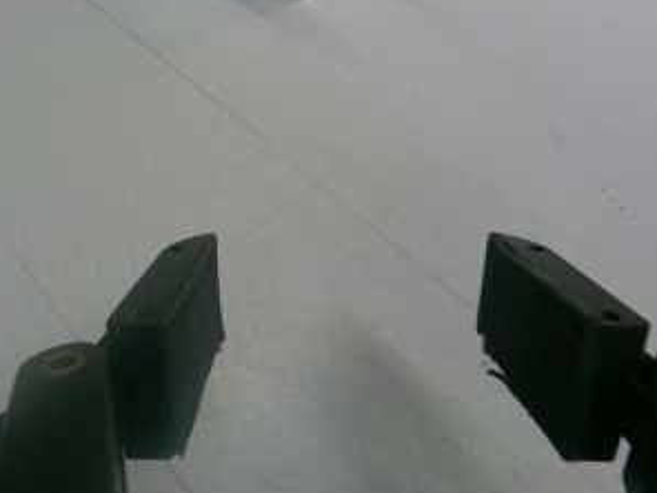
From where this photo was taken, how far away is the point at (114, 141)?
I'd estimate 181 millimeters.

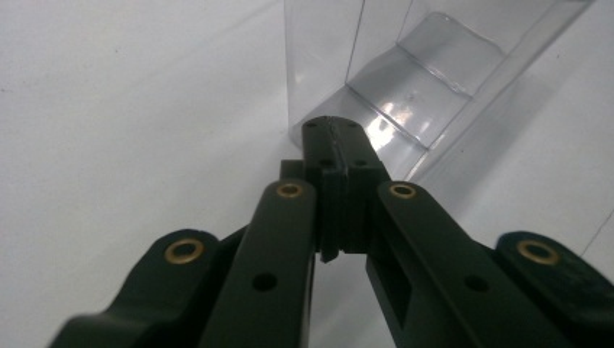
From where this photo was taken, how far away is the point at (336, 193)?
I'd estimate 88 millimeters.

